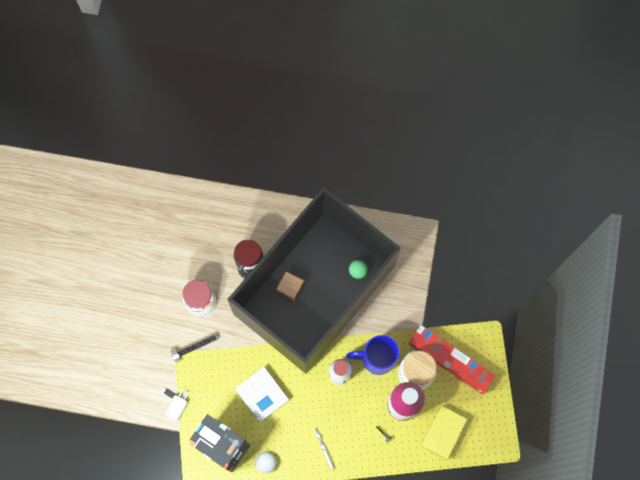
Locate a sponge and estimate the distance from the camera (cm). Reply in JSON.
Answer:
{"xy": [444, 432], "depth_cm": 217.8}

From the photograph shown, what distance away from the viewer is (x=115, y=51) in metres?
3.253

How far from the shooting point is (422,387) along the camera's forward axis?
2167 millimetres

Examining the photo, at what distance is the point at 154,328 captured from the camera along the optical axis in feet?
7.408

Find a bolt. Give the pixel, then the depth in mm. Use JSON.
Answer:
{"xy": [188, 350], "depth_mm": 2226}

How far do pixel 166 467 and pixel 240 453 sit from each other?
90.7 centimetres

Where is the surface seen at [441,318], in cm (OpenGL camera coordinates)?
(34.7, -22.4, -305.1)

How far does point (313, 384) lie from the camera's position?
2.229m

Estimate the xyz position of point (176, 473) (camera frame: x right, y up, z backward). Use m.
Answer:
(-0.395, -0.643, -2.940)

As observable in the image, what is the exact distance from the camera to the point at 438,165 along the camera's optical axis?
3165 millimetres

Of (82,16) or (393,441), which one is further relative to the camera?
(82,16)

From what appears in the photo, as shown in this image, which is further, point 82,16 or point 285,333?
point 82,16

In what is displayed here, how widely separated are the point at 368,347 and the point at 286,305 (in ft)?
0.641

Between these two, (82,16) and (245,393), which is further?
(82,16)

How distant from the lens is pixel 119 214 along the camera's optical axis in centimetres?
232.0

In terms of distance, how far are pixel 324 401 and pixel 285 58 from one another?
1364mm

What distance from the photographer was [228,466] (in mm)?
2041

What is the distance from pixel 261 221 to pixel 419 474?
101.1cm

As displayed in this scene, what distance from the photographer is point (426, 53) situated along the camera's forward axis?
10.678 ft
